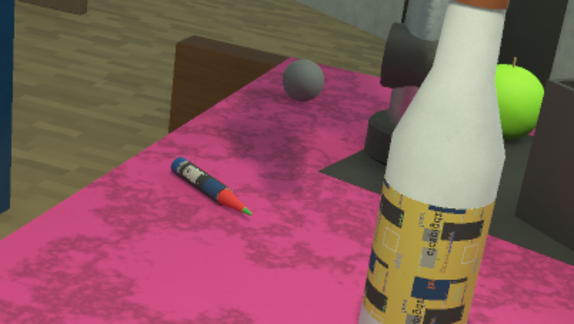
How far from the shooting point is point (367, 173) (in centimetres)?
78.4

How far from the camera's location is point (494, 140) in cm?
44.5

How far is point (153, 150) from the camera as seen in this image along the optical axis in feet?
2.53

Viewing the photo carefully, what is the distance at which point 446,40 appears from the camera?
437 millimetres

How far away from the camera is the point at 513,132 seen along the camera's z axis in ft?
2.91

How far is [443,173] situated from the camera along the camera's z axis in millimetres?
439

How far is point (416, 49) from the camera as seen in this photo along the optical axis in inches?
30.39

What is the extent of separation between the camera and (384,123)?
2.645ft
